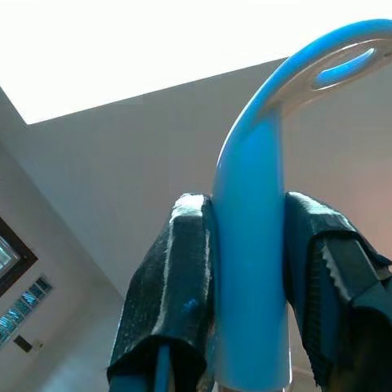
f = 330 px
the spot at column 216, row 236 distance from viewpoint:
7.1 centimetres
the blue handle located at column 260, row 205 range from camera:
8.2 centimetres
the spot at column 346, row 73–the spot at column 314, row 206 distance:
4.2 centimetres
